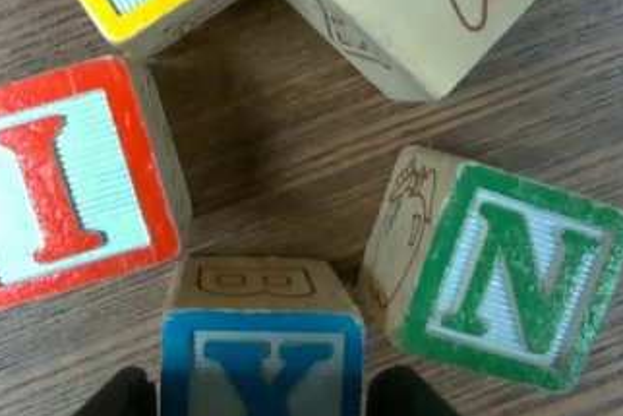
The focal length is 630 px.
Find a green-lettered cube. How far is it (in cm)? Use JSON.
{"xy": [496, 252], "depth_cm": 9.2}
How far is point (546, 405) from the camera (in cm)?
12.9
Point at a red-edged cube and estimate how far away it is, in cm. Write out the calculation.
Pixel: (49, 146)
Opposite edges: (29, 79), (88, 284)
Size in the image = sqrt((88 - 29)**2 + (284 - 79)**2) = 213 px
Actual size ~ 2.9 cm
Depth = focal length * actual size / size in the image = 630 * 2.9 / 213 = 8.6 cm
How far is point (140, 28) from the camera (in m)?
0.084
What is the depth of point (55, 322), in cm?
12.0
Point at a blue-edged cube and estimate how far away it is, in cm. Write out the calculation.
Pixel: (264, 329)
Opposite edges: (164, 375), (361, 380)
Size in the image = sqrt((361 - 164)**2 + (380 - 375)**2) = 197 px
Actual size ~ 2.8 cm
Depth = focal length * actual size / size in the image = 630 * 2.8 / 197 = 9.0 cm
